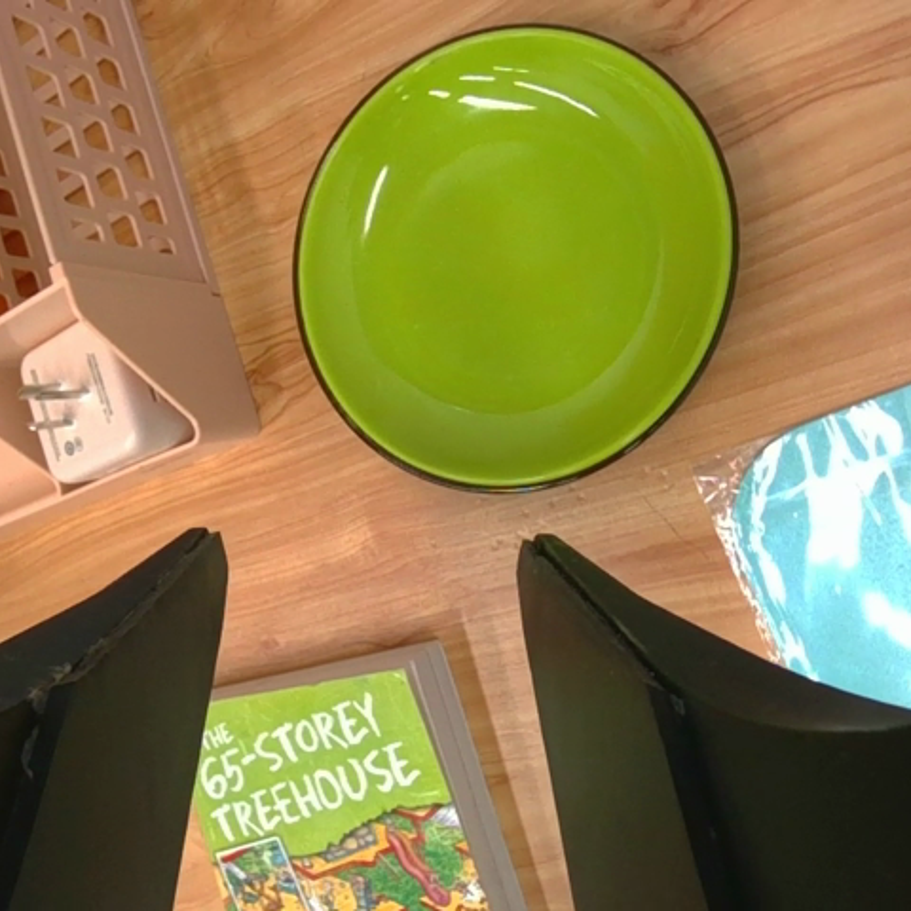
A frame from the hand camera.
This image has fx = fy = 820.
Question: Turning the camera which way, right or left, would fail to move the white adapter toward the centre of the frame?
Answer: right

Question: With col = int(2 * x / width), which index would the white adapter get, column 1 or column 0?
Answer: column 0

